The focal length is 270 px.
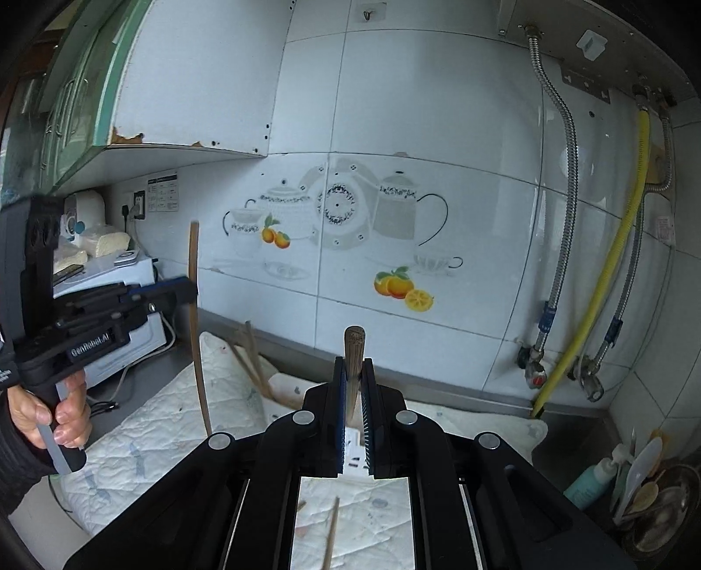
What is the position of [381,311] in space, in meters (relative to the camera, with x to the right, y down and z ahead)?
(0.054, 0.021, 0.454)

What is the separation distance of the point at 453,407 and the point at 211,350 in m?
0.55

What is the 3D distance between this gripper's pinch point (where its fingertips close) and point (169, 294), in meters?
0.14

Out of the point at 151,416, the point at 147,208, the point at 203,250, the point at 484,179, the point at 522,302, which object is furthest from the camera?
the point at 147,208

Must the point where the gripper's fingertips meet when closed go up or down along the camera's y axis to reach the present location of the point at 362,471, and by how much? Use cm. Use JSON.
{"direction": "down", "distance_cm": 22.3}

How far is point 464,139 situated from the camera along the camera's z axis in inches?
12.50

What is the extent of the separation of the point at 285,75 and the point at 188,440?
2.265ft

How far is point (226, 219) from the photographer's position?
503 mm

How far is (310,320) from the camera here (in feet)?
1.67

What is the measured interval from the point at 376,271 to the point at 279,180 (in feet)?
0.78

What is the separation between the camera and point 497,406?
405mm

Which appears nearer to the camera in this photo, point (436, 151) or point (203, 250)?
point (436, 151)

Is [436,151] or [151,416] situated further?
[151,416]

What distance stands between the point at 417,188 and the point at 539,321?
0.947ft

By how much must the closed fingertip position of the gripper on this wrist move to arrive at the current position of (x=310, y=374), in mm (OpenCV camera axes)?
(-80, 115, 394)

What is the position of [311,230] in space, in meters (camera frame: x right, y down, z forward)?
(-0.065, -0.115, 0.448)

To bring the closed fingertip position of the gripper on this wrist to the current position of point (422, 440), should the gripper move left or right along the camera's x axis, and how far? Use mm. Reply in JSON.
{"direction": "right", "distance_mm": 20}

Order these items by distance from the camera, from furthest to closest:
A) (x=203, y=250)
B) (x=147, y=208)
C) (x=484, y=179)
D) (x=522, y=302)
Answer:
(x=147, y=208), (x=203, y=250), (x=522, y=302), (x=484, y=179)

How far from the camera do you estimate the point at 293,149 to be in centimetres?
40.9

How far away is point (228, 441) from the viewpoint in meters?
0.07

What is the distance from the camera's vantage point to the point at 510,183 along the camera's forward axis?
315mm

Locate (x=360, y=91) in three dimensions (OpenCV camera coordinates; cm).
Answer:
(1.8, -33.0, 33.8)

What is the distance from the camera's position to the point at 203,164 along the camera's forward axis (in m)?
0.48

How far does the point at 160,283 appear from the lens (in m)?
0.16

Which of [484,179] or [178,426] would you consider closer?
[484,179]

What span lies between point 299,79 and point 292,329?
0.49 metres

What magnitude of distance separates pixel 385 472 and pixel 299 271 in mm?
440
